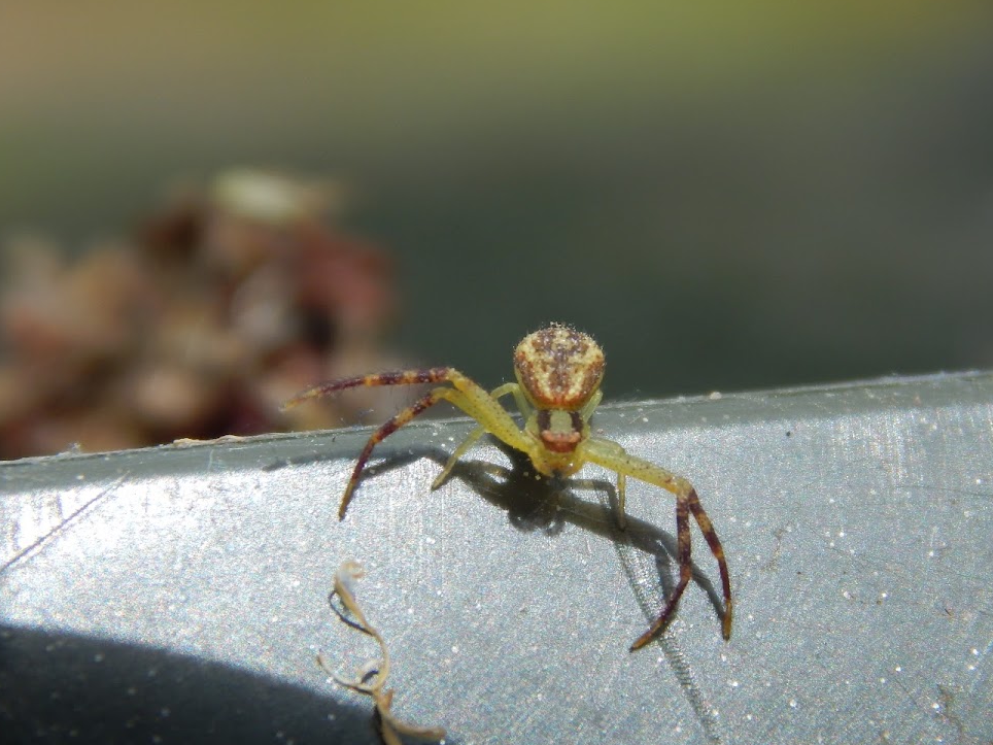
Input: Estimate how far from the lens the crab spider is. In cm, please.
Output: 3.8
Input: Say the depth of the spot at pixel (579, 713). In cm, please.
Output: 3.5
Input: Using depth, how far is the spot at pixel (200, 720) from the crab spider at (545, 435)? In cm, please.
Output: 1.3
